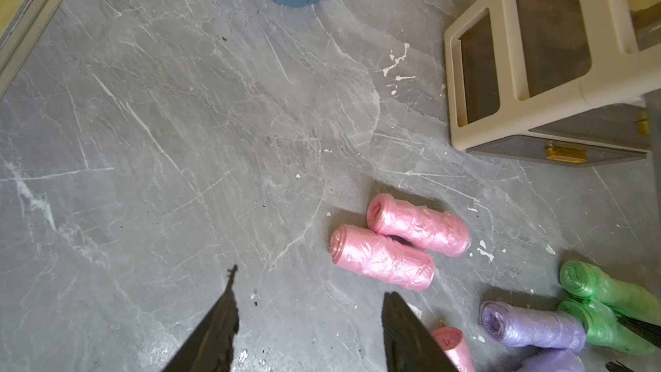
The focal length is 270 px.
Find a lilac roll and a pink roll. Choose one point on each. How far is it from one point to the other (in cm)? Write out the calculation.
Lilac roll: pixel (517, 326), depth ~ 26.7 cm
Pink roll: pixel (364, 251), depth ~ 24.8 cm
Difference in the image plane ~ 17.5 cm
Depth difference = 26.7 - 24.8 = 1.9 cm
Distance = sqrt(difference in the image plane**2 + depth difference**2) = sqrt(17.5**2 + 1.9**2) = 17.6 cm
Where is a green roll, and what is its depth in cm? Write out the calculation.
Position in the image: (607, 333)
Opposite edges: (592, 343), (616, 316)
Apparent span = sqrt((616 - 592)**2 + (343 - 316)**2) = 36 px
True span ~ 4.1 cm
Distance = focal length * true span / apparent span = 270 * 4.1 / 36 = 30.8 cm
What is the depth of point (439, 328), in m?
0.279
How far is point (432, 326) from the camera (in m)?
0.282
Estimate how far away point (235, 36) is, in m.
0.298
